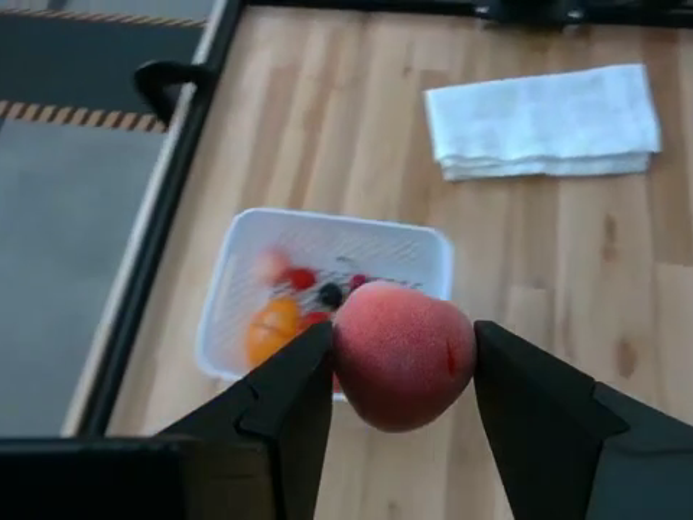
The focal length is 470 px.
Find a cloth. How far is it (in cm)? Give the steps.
Pixel: (556, 123)
Edge pixels: (433, 143), (656, 114)
Size in the image = sqrt((656 - 433)^2 + (143 - 114)^2) = 225 px
Actual size: about 23.9 cm
Distance = focal length * actual size / size in the image = 470 * 23.9 / 225 = 49.9 cm
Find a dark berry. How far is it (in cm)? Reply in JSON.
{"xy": [328, 293], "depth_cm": 45.3}
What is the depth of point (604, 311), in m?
0.44
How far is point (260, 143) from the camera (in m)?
0.54
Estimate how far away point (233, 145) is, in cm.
54.4
